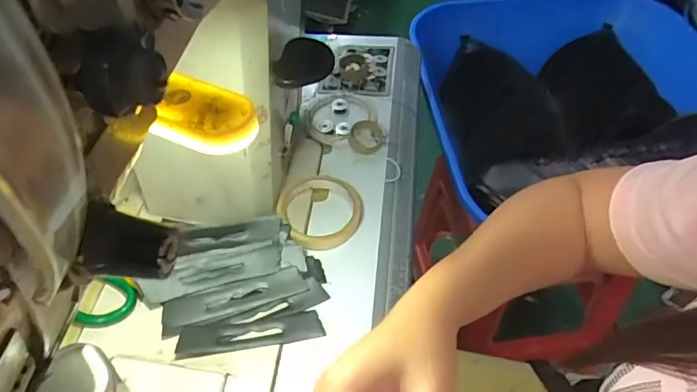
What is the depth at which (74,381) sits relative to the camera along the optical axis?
0.847ft

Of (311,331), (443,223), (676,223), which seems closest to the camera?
(676,223)

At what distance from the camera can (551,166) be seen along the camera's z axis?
0.691 metres

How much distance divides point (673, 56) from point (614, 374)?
3.150 feet

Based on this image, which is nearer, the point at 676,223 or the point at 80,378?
the point at 80,378

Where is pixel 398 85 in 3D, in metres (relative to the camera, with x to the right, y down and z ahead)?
(0.070, -0.153, 0.691)

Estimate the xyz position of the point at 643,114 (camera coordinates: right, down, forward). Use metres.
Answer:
(0.480, -0.133, 0.815)

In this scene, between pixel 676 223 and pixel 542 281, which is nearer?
pixel 676 223

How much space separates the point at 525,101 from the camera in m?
0.885

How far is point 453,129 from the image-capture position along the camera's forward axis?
85.8 centimetres

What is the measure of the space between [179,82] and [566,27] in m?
0.893

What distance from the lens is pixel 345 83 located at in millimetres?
677

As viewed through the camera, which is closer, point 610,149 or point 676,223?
point 676,223

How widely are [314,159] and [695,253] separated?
392 millimetres

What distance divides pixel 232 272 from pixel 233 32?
0.234 metres

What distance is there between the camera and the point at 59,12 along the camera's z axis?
0.104 meters

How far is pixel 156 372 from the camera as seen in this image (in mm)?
415

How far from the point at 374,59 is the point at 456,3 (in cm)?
30.2

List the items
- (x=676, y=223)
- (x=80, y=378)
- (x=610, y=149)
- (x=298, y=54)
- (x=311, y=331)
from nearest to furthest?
1. (x=80, y=378)
2. (x=676, y=223)
3. (x=298, y=54)
4. (x=311, y=331)
5. (x=610, y=149)

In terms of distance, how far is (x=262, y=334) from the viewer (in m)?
0.457

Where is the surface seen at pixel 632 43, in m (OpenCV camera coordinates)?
(0.560, -0.302, 0.990)

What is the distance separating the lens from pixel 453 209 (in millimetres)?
995

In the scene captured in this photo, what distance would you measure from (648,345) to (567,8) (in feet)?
2.586
